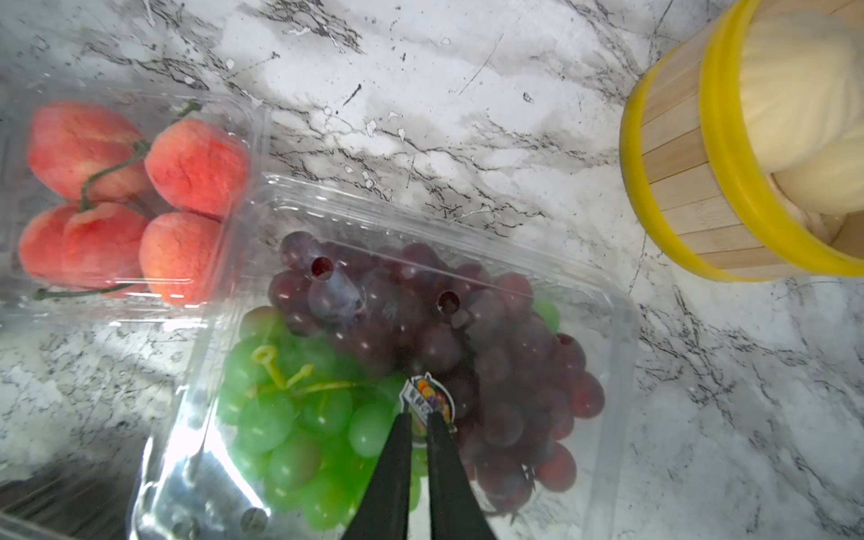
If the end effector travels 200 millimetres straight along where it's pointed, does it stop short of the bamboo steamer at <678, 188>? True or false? false
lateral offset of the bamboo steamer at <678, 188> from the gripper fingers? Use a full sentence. Seen from the wrist camera, the bamboo steamer at <678, 188> is offset from the fingertips by 15.5 centimetres right.
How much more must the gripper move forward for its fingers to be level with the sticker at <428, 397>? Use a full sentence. Along the gripper's pointing direction, the sticker at <428, 397> lies ahead of the fingertips by 1.2 centimetres.
